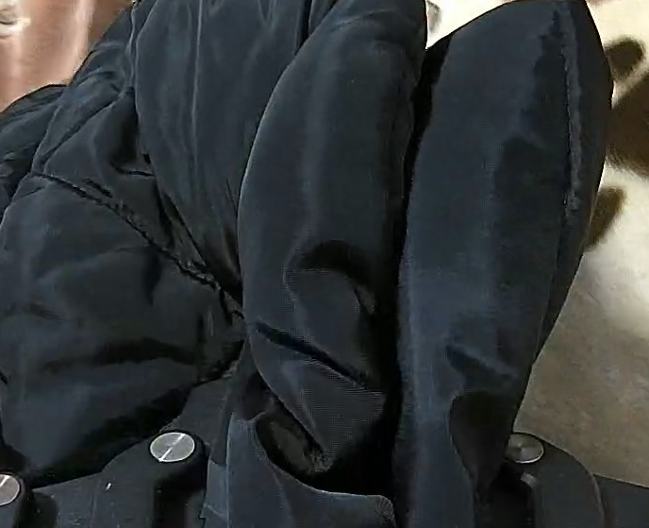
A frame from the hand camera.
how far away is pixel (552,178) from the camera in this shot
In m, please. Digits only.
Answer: 0.096
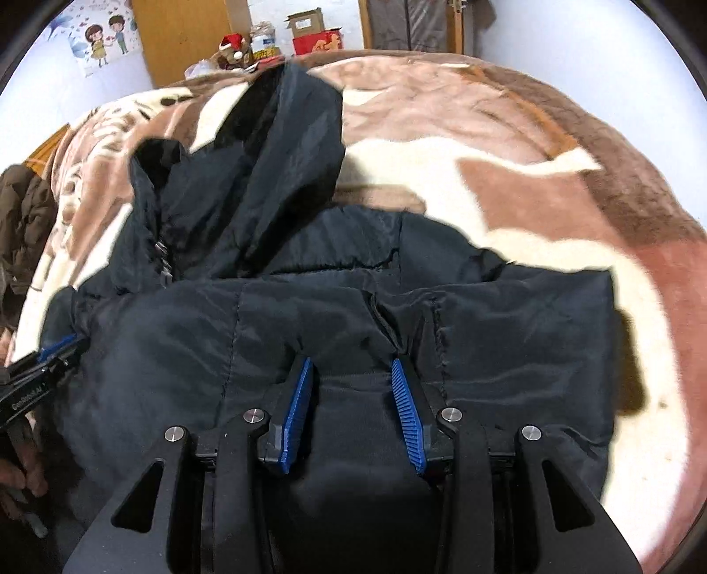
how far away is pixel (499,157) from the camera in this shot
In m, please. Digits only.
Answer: 0.245
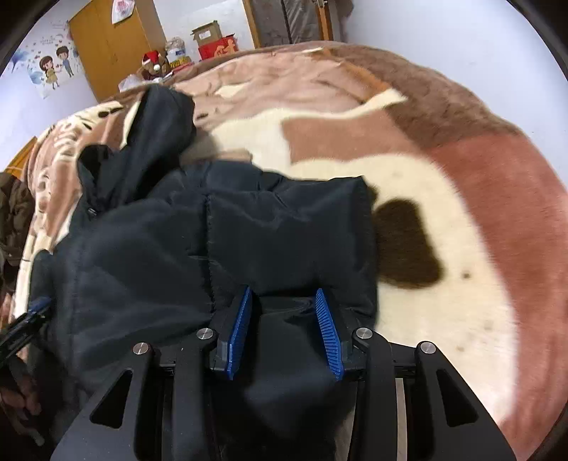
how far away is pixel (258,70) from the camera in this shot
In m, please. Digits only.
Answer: 0.479
